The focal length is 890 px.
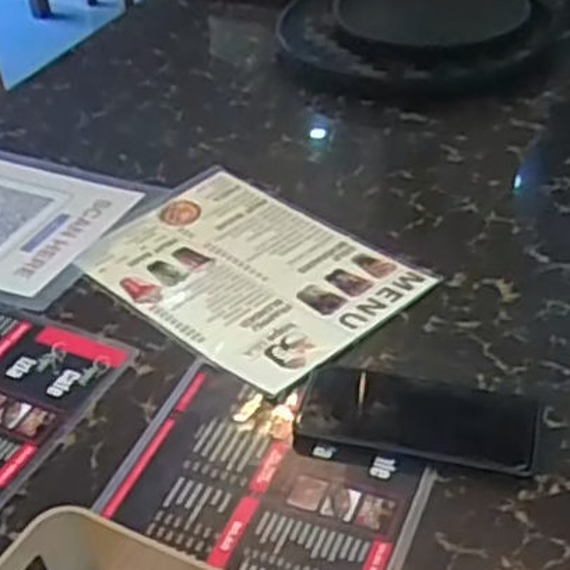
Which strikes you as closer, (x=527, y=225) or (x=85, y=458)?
(x=85, y=458)

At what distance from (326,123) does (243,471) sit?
1.938 feet

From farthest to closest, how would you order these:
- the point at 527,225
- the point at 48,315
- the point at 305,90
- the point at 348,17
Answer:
1. the point at 348,17
2. the point at 305,90
3. the point at 527,225
4. the point at 48,315

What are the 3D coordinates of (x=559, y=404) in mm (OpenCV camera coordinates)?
(211, 92, 688)

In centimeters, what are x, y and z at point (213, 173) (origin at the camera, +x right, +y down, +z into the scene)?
(-8.1, -12.3, 101.2)

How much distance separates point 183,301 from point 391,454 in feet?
0.855

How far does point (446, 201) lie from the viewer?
943mm

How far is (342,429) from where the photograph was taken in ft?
2.142

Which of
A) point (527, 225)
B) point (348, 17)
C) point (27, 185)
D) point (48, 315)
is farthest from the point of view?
point (348, 17)

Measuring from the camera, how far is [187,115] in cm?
115.7

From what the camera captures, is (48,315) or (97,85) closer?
(48,315)

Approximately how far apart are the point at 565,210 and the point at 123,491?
552 millimetres

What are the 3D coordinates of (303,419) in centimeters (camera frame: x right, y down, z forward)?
(1.4, 10.1, 66.0)

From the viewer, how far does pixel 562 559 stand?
0.570 meters

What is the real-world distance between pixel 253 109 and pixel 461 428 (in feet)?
2.079

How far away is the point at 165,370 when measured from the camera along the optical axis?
0.736 meters

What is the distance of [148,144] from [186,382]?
1.476ft

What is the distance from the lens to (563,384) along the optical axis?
707 mm

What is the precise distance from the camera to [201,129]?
1.117m

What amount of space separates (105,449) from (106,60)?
33.13 inches

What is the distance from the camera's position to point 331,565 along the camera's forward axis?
1.864 ft

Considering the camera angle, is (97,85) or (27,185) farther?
(97,85)

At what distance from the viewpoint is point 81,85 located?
4.132 ft
